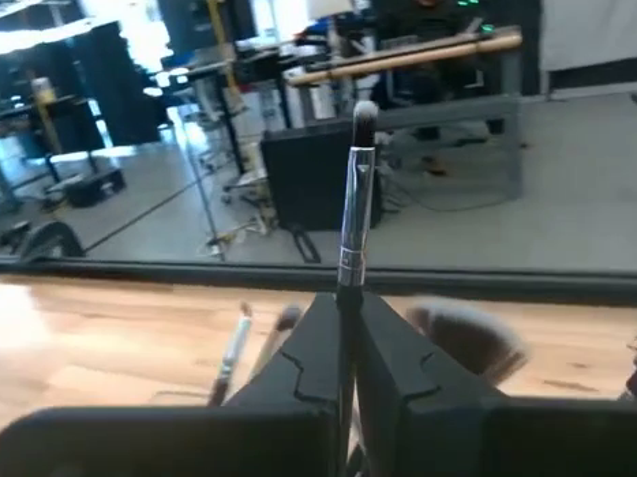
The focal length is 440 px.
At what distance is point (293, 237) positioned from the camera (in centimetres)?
243.2

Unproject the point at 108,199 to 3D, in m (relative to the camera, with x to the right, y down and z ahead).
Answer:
(-1.892, -0.350, 3.901)

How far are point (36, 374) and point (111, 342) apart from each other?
0.065m

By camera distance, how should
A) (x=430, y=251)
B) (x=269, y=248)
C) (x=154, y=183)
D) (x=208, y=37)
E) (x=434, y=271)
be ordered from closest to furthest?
1. (x=434, y=271)
2. (x=430, y=251)
3. (x=269, y=248)
4. (x=208, y=37)
5. (x=154, y=183)

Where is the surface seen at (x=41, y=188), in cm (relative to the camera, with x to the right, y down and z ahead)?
(-250.8, -45.1, 388.5)

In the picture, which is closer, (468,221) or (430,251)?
(430,251)

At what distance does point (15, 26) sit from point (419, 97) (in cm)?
379.7

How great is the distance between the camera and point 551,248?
6.138 ft

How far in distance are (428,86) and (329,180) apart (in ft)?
2.828

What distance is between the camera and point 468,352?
0.440 feet

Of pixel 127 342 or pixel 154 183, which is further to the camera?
pixel 154 183

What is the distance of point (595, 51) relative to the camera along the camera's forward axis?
358.7 cm

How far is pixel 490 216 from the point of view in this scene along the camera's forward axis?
2.239 meters

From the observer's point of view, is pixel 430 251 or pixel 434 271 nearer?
pixel 434 271

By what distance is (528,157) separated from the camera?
2880 mm

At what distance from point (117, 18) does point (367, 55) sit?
271.9cm

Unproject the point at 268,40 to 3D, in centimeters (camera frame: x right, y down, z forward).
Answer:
(-32.6, -127.9, 283.7)

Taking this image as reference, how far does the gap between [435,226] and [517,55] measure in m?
0.960

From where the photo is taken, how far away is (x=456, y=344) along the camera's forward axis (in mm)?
135

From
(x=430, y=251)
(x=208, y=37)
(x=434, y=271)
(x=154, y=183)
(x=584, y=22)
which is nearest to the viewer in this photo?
(x=434, y=271)

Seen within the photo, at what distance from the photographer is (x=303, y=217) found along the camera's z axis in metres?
2.460

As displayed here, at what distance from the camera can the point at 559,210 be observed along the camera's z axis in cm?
214.7

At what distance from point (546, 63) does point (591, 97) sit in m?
0.511
